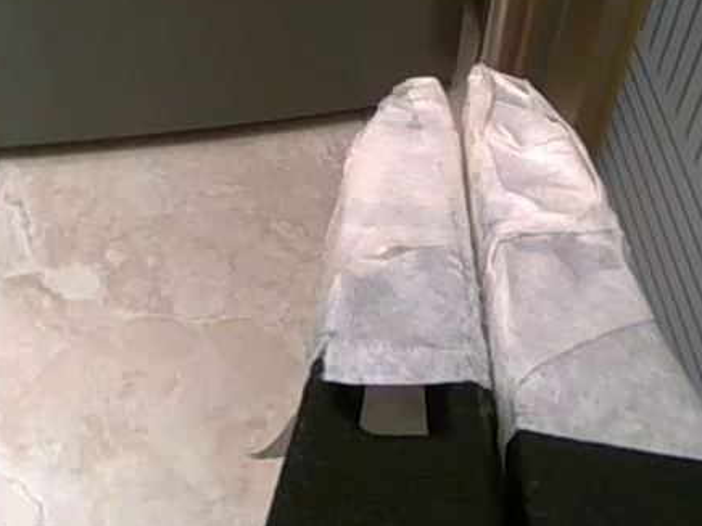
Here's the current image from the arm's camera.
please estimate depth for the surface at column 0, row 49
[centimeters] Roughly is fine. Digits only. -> 82
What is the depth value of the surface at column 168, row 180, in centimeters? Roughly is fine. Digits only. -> 93
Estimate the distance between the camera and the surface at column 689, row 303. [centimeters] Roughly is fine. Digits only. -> 39
